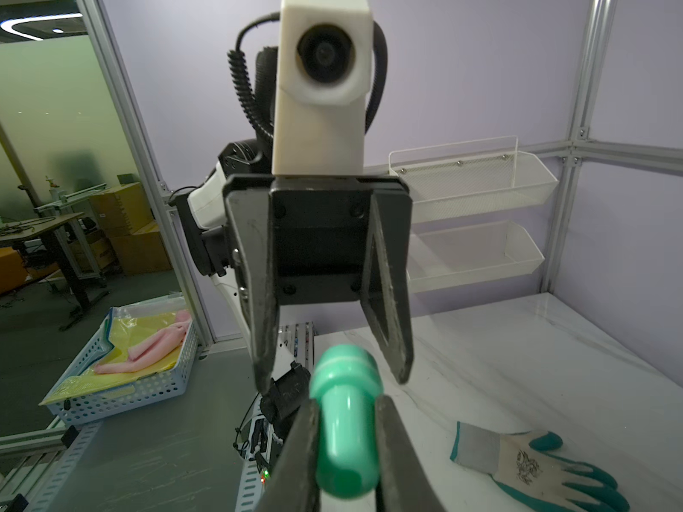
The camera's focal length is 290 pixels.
(1) the camera and point 330,405 more than 120 millimetres apart? (Y/N)
Solution: N
(2) Can you estimate how far point 295,166 is from point 330,405 in millimeters? Number only.
Solution: 108
(3) Given point 282,411 and point 509,252, return the one farther from the camera.
Solution: point 509,252
(4) quick q: point 590,64 under 1000 millimetres from the cam? (Y/N)
Solution: Y
